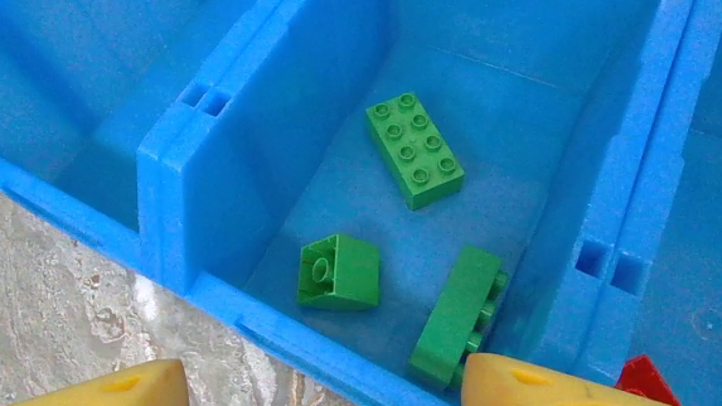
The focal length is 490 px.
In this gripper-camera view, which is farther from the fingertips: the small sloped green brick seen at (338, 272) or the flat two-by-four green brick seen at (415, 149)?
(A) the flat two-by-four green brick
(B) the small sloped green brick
(A)

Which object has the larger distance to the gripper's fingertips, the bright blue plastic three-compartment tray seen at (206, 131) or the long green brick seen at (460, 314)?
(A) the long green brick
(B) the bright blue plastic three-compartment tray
(A)

